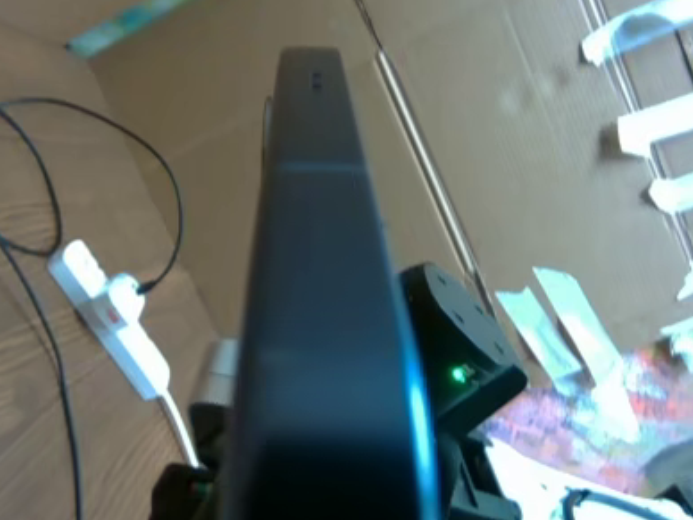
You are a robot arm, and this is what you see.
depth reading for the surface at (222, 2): 92 centimetres
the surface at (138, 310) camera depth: 62 centimetres
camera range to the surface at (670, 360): 101 centimetres
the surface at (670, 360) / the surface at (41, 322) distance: 95 centimetres
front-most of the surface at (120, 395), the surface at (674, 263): The surface at (120, 395)
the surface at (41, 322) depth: 54 centimetres
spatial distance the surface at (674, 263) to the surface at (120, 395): 85 centimetres
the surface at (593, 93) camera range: 94 centimetres
